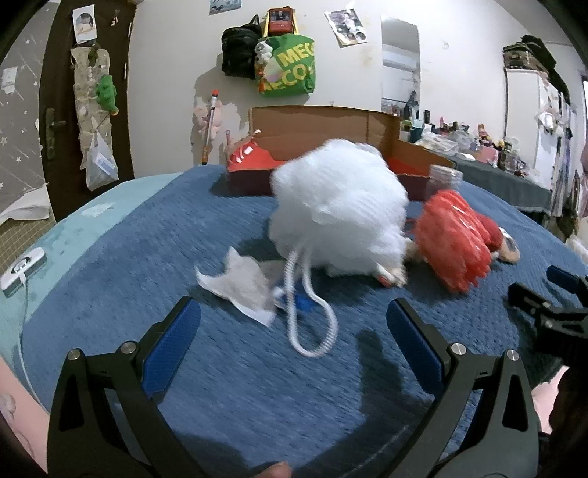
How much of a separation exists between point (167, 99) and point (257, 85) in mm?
639

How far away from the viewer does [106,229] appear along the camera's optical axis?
239 millimetres

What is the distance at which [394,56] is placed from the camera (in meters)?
1.028

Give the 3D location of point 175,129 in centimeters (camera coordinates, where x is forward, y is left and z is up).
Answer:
(124.1, 76.8, 69.7)

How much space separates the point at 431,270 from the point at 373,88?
1433mm

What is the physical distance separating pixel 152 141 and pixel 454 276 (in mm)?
1709

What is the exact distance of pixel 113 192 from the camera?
0.401 meters

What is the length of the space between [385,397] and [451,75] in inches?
76.38

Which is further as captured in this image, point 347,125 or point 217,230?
point 347,125

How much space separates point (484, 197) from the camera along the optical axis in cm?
37.8

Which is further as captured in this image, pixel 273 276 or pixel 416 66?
pixel 416 66

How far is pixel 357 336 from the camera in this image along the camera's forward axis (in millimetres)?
116

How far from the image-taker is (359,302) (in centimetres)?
14.1

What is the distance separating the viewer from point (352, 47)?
1.018 meters

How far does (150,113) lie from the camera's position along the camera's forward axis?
1163mm

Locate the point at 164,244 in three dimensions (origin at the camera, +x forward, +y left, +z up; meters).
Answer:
(0.198, 0.125, -0.009)

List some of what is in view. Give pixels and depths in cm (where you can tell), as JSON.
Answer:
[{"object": "blue bedspread", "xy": [147, 257], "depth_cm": 17.7}, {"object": "looped white cord", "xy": [312, 324]}, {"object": "crumpled white paper", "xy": [243, 287], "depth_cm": 13.6}, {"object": "white mesh bath pouf", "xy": [338, 206]}, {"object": "red foam net", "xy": [452, 235]}]

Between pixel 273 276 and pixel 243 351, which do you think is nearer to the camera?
pixel 243 351
